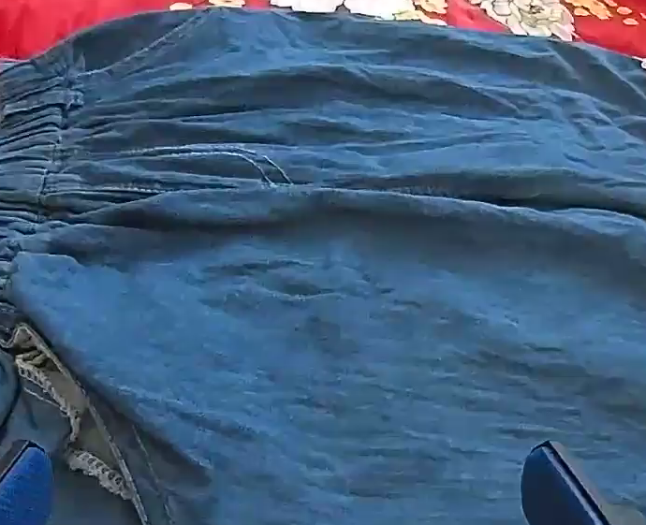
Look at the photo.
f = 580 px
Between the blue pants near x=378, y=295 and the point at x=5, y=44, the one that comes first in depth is the blue pants near x=378, y=295.
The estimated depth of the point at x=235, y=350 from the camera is 17.4 cm.
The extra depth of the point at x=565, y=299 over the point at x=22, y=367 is 6.8 cm.
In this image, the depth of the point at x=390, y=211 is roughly 23.1 cm.
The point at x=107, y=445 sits 14.2 cm from the camera.
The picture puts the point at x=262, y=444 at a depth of 15.1 cm.
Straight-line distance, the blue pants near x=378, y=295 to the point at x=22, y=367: 12.2 cm.
